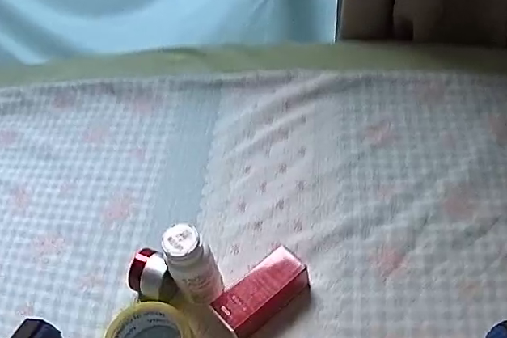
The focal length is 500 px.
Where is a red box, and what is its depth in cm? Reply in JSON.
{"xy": [276, 279], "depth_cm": 51.4}
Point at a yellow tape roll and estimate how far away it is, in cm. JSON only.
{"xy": [155, 323], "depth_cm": 52.5}
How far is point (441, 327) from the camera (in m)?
0.492
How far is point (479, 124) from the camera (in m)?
0.672
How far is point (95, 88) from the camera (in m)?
0.812
